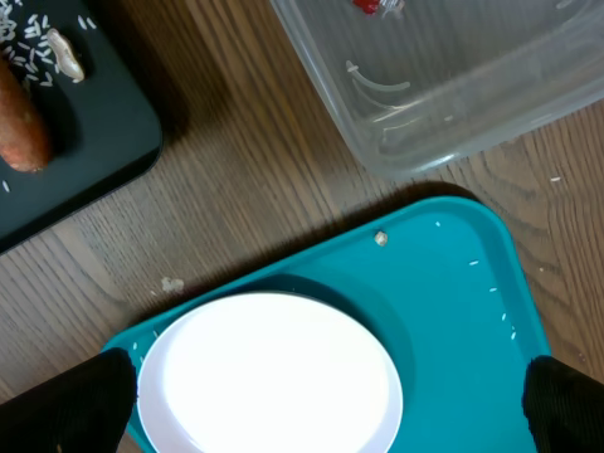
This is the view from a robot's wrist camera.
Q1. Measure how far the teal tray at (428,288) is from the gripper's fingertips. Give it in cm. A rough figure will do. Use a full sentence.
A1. The teal tray at (428,288) sits 20 centimeters from the gripper's fingertips.

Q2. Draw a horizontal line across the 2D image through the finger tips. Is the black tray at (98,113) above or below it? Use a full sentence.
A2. The black tray at (98,113) appears above the finger tips in the 2D image.

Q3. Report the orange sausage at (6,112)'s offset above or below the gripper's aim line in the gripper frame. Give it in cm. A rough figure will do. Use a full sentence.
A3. The TCP, moving up or down in gripper coordinates to center on the orange sausage at (6,112), needs to go 3 centimeters up.

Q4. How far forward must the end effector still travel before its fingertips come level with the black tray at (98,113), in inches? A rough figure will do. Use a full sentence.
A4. Looking down the gripper's axis, the fingertips are behind the black tray at (98,113) by 7 inches.

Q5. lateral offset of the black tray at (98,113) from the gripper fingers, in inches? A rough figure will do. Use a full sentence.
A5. Relative to the jaws, the side-to-side position of the black tray at (98,113) is 5 inches left.

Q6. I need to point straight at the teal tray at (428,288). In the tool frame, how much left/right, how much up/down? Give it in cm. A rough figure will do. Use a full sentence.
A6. The alignment correction needed for the teal tray at (428,288) in gripper coordinates is 7 centimeters right and 9 centimeters down.

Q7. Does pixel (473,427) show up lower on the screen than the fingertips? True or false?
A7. True.

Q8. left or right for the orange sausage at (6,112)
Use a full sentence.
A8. For alignment with the orange sausage at (6,112), the direction of travel is left.

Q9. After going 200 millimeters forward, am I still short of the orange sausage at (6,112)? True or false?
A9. False.

